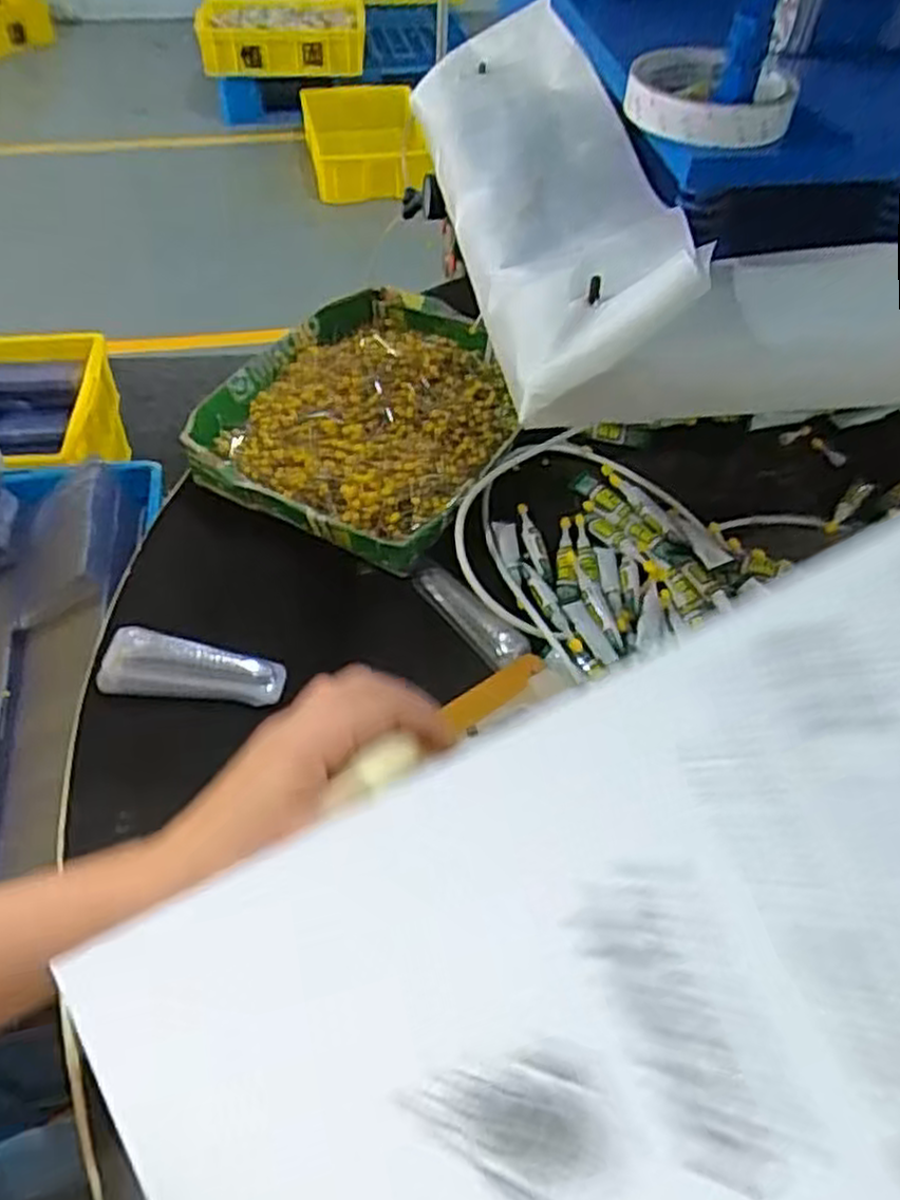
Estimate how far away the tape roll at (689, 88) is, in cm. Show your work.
Edge pixels: (626, 81), (794, 111)
Real span: about 9.4 cm
Apparent span = sqrt((794 - 626)^2 + (111 - 81)^2) = 171 px
Focal length: about 830 px
Distance from the camera = focal length * real span / apparent span = 830 * 9.4 / 171 = 45.6 cm
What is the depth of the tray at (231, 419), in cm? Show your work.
Edge pixels: (198, 405), (451, 521)
Real span: about 21.9 cm
Apparent span = sqrt((451 - 198)^2 + (521 - 405)^2) = 278 px
Distance from the camera = focal length * real span / apparent span = 830 * 21.9 / 278 = 65.4 cm
